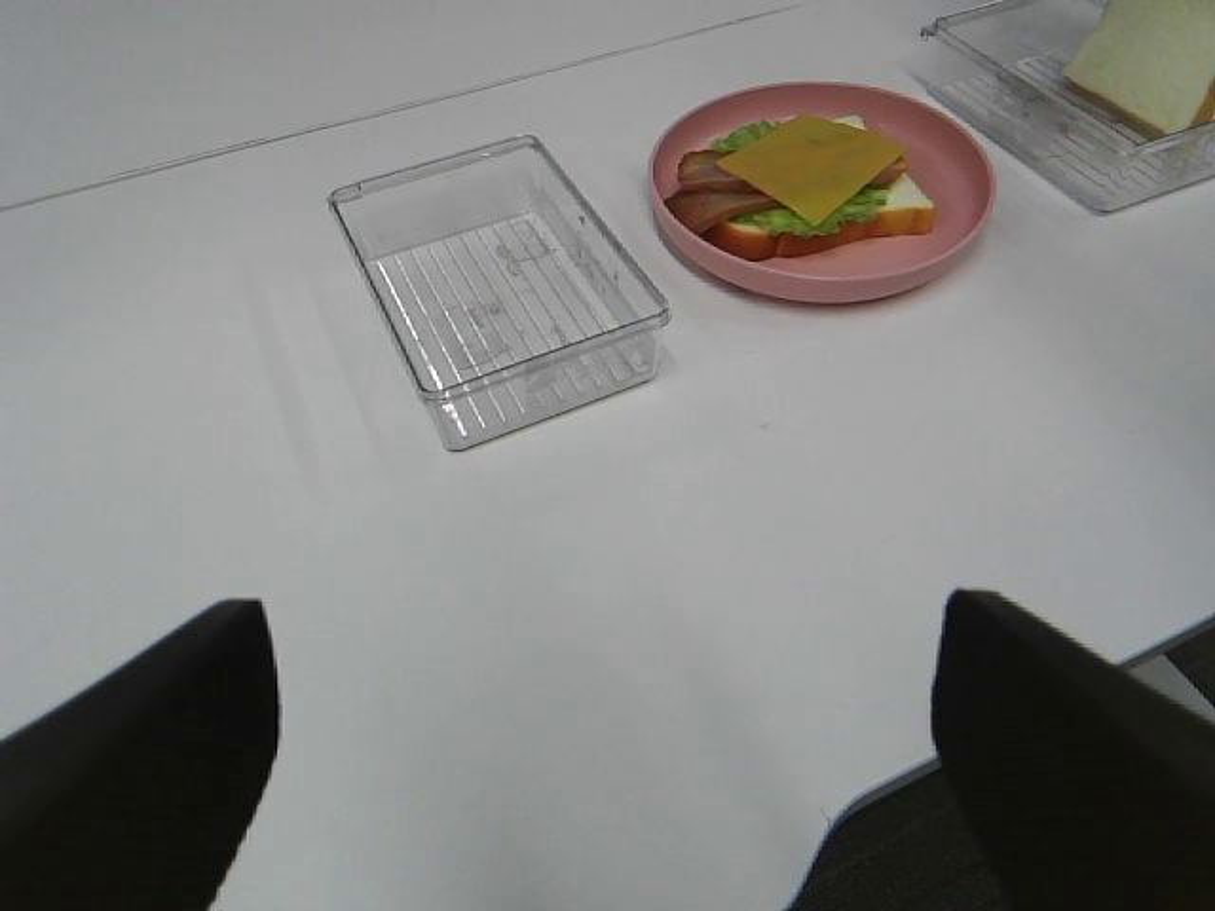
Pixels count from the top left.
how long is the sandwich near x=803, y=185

147 millimeters.

